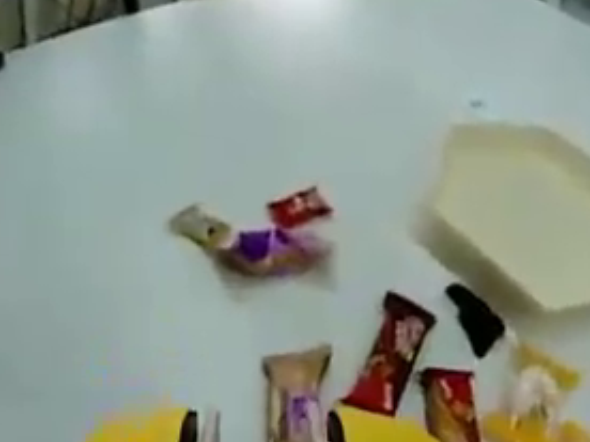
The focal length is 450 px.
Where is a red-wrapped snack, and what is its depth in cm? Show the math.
Location: (306, 206)
Edge pixels: (273, 218), (323, 200)
Span in the image = sqrt((323 - 273)**2 + (218 - 200)**2) = 53 px
Real span ~ 4.0 cm
Depth = focal length * real span / span in the image = 450 * 4.0 / 53 = 34.0 cm
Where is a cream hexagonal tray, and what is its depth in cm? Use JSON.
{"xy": [529, 212], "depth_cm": 32.9}
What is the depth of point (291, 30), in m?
0.600
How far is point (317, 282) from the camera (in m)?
0.294
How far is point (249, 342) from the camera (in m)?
0.262
